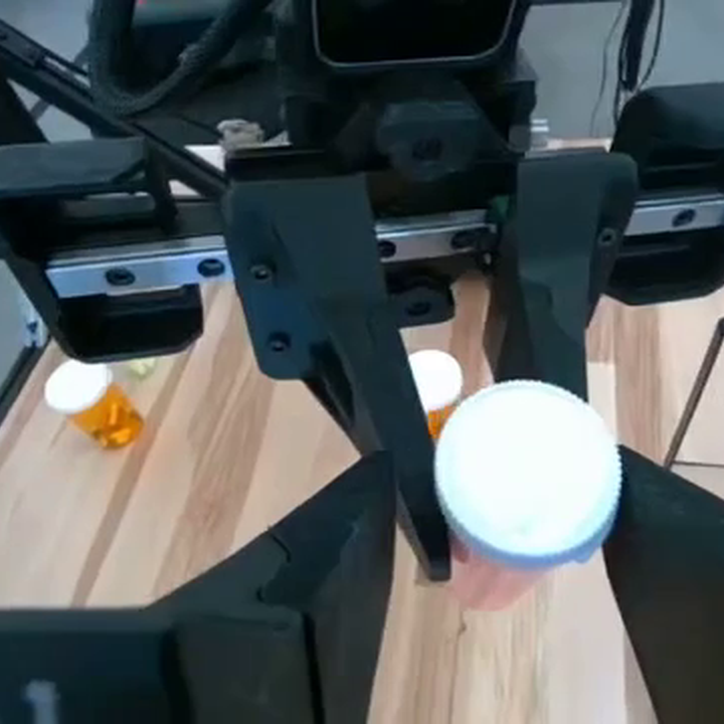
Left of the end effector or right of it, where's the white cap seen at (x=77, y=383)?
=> left
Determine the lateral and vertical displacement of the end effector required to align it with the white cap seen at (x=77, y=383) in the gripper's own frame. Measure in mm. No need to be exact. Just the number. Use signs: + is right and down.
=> (-269, 119)
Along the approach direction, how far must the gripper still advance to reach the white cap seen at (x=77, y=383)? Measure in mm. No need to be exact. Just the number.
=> 333
